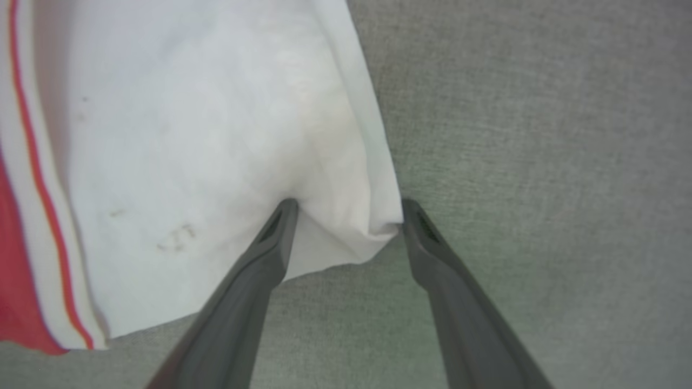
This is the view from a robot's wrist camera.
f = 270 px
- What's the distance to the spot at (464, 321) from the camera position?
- About 6.3 centimetres.
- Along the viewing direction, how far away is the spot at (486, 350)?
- Roughly 5.7 centimetres from the viewpoint.
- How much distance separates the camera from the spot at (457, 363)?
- Close to 6.1 centimetres.
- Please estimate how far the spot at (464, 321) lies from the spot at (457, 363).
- Roughly 1.0 centimetres.
